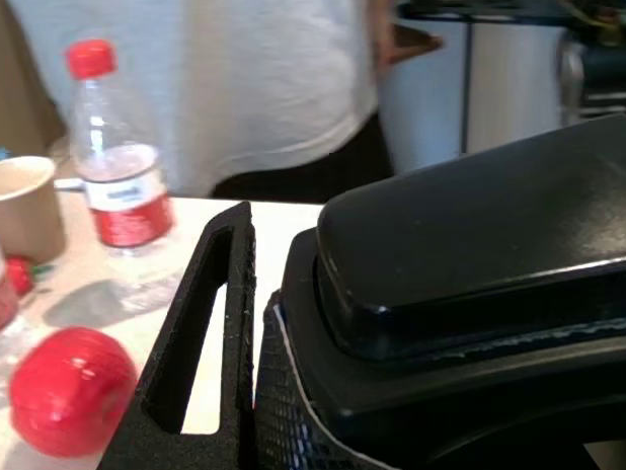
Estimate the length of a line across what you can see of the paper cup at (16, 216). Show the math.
Real size ≈ 9.3 cm
Endpoints: (9, 158), (22, 258)
Apparent size = √((22 - 9)² + (258 - 158)²) = 101 px
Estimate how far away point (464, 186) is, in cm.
8.0
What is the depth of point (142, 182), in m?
0.488
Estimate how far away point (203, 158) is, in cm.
74.1
